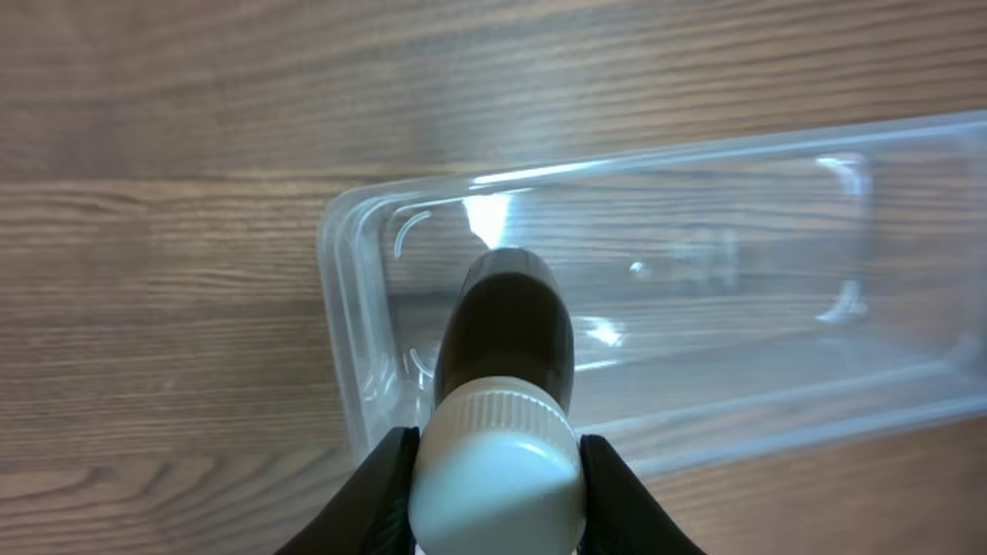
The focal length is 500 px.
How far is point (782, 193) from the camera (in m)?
0.304
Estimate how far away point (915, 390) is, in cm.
33.9
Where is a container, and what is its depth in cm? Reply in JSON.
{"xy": [765, 259], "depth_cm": 31.0}
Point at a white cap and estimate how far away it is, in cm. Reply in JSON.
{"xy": [498, 498], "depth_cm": 7.9}
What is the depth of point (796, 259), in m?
0.313
